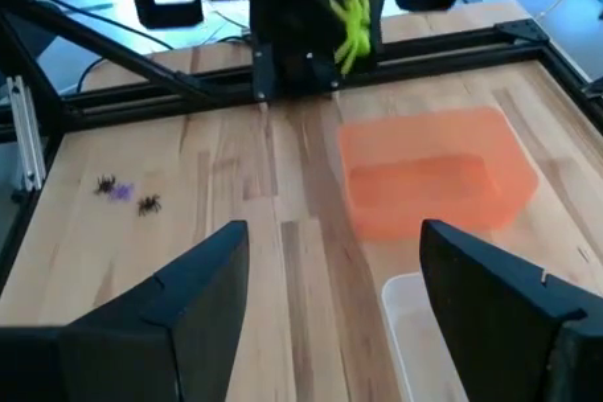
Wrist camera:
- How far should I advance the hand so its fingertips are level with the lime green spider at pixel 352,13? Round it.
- 0.09 metres from the fingertips.
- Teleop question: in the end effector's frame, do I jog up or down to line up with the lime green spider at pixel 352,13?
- It's up.
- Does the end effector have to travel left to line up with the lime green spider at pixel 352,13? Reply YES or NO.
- NO
